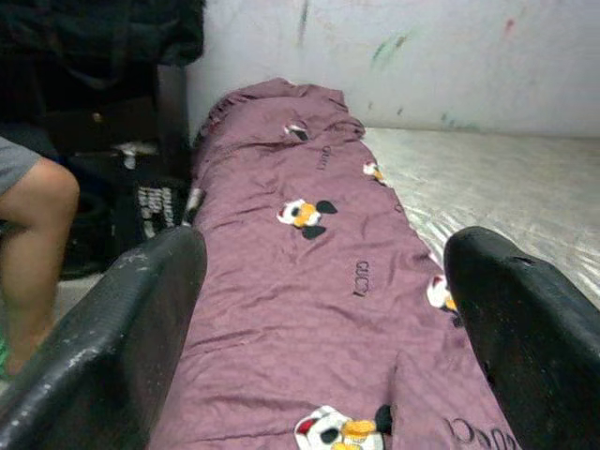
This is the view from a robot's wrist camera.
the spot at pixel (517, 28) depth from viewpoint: 135.3 cm
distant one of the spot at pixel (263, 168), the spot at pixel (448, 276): The spot at pixel (263, 168)
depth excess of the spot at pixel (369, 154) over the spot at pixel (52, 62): 23.8 cm
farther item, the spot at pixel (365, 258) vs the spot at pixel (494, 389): The spot at pixel (365, 258)
